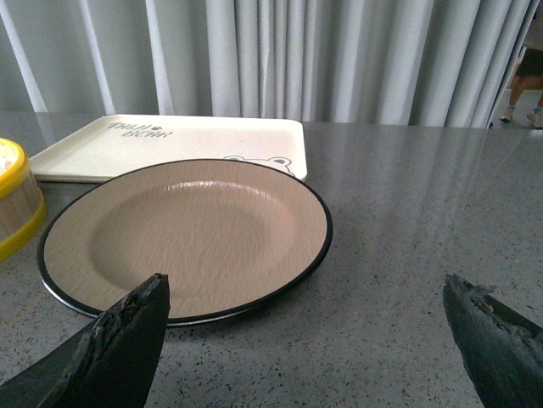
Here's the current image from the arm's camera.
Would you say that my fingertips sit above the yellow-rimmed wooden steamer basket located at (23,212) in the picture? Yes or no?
No.

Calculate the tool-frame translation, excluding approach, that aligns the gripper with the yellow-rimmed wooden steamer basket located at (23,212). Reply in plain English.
Aligning the claw with the yellow-rimmed wooden steamer basket located at (23,212) in the end effector's frame takes 24.7 centimetres left and 9.4 centimetres down.

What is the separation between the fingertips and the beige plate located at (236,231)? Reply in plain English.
The separation between the fingertips and the beige plate measures 21.1 centimetres.

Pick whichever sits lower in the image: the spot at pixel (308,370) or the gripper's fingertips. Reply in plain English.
The spot at pixel (308,370) is lower in the image.

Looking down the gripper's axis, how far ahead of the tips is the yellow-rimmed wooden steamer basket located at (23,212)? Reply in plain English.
Along the gripper's pointing direction, the yellow-rimmed wooden steamer basket lies ahead of the fingertips by 19.9 centimetres.

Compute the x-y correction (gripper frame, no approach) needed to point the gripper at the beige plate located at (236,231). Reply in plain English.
To line the gripper up with the beige plate located at (236,231) in its own frame, it should move 4.1 centimetres left and 10.3 centimetres down.

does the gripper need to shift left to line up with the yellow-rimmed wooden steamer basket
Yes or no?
yes

